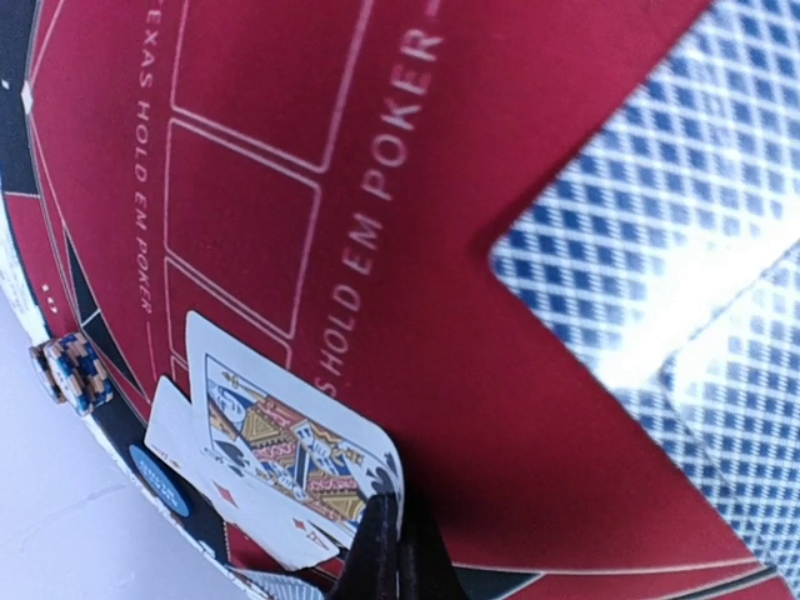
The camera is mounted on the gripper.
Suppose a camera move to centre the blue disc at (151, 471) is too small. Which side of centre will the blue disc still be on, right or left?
left
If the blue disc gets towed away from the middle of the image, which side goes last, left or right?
right
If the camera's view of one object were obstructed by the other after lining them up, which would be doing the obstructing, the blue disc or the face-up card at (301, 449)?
the face-up card
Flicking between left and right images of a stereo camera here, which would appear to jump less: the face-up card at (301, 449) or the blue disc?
the blue disc
